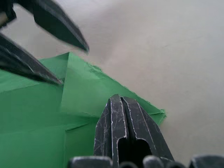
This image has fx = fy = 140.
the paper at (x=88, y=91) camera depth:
11.3 cm
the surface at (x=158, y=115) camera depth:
9.7 cm
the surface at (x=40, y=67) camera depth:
9.3 cm
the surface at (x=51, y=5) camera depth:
10.2 cm
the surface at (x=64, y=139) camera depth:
9.5 cm
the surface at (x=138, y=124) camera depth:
6.3 cm
